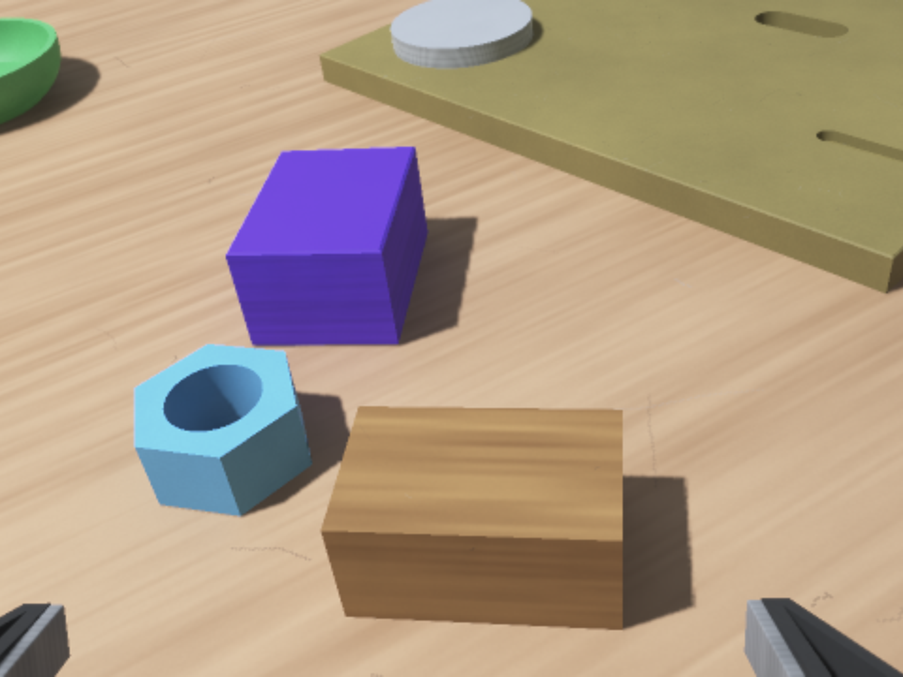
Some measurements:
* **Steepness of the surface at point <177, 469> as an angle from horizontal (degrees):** 90
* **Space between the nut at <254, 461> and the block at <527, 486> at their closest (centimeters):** 1.7
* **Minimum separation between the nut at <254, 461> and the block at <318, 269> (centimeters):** 2.0
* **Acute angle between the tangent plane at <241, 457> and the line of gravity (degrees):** 1
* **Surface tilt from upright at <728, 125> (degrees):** 90
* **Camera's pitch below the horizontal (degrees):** 38
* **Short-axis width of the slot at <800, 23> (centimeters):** 1.3
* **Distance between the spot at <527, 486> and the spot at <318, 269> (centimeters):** 8.4
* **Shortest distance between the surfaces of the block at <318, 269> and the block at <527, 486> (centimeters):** 4.6
